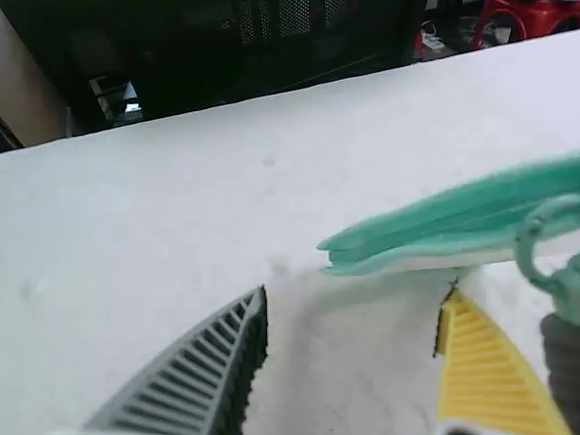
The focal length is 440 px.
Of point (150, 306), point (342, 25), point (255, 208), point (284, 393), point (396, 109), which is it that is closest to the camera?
point (284, 393)

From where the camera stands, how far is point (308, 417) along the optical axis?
0.254m

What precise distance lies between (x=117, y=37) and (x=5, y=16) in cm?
84.6

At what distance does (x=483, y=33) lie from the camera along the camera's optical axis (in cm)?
156.8

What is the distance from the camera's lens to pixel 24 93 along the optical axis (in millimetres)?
1104

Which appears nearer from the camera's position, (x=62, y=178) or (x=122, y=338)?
(x=122, y=338)

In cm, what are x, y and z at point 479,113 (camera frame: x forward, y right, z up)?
(44.5, 19.0, 10.4)

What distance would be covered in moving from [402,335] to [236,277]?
12.3 centimetres

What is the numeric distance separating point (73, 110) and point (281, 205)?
126.2 centimetres

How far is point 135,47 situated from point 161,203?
29.4 centimetres

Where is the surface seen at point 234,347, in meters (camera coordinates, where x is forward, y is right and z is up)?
(0.103, -0.013, -0.030)

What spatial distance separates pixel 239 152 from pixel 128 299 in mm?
181

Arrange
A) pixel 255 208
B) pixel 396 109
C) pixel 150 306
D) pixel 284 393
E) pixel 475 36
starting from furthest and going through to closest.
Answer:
pixel 475 36, pixel 396 109, pixel 255 208, pixel 150 306, pixel 284 393

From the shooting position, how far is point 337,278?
0.319 metres

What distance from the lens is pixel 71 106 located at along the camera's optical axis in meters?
1.385

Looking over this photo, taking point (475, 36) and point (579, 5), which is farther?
point (475, 36)

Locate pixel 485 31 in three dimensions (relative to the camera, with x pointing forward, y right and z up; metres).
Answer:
(1.549, 0.687, 0.654)

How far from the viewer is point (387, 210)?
36.2 centimetres

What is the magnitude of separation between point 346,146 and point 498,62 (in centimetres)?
23.4

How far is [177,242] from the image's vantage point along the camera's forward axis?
36.0cm

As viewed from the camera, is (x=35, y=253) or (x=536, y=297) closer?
(x=536, y=297)

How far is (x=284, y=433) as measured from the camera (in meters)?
0.250

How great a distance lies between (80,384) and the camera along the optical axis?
0.927ft
